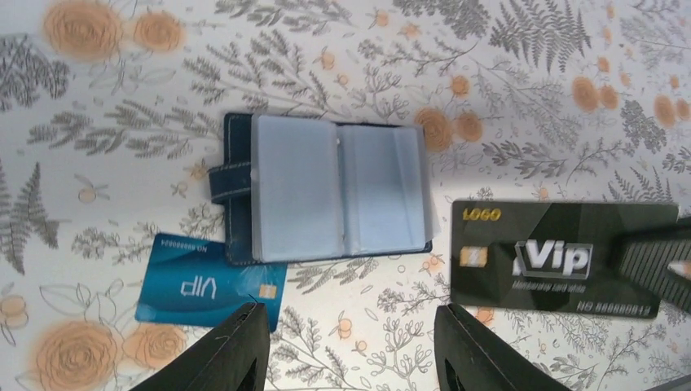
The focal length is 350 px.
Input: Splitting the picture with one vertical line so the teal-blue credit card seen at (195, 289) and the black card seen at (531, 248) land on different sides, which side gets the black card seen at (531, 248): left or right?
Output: right
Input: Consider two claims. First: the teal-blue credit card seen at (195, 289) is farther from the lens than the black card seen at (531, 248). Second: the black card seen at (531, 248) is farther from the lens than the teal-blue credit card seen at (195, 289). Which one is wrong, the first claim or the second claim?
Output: the second claim
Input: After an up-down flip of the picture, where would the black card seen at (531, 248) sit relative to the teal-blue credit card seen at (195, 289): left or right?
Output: right
